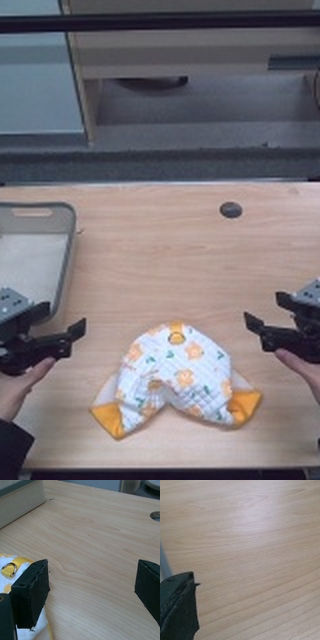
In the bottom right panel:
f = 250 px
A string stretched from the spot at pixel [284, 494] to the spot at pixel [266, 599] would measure 20.3 cm.
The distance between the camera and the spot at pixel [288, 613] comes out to 24.3 cm.
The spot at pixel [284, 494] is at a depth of 39.3 cm.
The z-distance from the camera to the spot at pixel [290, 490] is 40.4 cm.
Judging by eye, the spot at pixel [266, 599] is 25.2 cm from the camera.
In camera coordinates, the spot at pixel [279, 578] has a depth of 27.3 cm.
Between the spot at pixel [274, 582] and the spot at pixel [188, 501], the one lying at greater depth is the spot at pixel [188, 501].
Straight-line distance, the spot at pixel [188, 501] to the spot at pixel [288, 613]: 20.9 cm.
